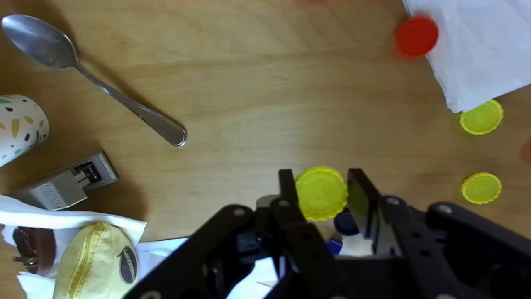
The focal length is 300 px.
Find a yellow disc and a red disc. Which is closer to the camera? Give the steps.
Yellow disc: at (320, 183), depth ~ 16.3 cm
Red disc: at (417, 33), depth ~ 24.7 cm
Depths: 16.3 < 24.7
Closer: yellow disc
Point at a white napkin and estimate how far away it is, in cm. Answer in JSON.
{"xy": [478, 57], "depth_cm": 25.2}
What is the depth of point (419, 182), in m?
0.301
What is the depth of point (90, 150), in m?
0.345
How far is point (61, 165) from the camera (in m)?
0.359
